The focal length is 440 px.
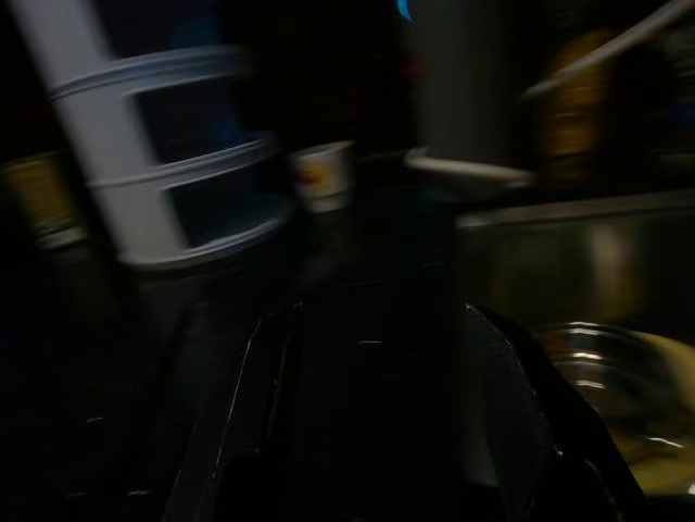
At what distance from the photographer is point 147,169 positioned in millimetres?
450

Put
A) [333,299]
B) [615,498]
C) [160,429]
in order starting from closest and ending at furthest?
[615,498] → [160,429] → [333,299]

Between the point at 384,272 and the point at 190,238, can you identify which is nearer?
the point at 384,272

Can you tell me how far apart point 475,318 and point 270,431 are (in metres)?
0.057

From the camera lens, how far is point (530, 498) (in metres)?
0.071

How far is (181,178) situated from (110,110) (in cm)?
9.3

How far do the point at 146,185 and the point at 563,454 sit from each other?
18.57 inches

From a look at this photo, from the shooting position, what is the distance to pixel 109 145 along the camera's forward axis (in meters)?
0.448

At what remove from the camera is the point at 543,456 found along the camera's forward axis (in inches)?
2.72

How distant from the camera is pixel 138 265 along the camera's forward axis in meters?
0.500

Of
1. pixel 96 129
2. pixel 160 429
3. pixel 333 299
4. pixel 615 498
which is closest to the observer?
pixel 615 498

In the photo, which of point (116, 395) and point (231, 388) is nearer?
point (231, 388)

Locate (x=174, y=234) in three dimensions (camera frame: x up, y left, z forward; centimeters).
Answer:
(2.4, 18.6, 47.4)

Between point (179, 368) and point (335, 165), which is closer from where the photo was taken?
point (179, 368)

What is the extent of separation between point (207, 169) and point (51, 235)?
35.5 cm

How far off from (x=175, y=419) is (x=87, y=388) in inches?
3.51

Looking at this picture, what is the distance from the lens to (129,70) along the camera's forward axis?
0.418 meters

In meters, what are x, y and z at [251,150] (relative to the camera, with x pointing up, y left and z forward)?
(0.119, 0.107, 0.493)

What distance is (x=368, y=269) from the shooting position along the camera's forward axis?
0.379m

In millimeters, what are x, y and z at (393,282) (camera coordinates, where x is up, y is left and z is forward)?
(-21, -38, 345)

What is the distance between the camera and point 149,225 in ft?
1.557

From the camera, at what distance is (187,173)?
0.461m

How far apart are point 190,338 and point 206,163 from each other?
0.219 metres
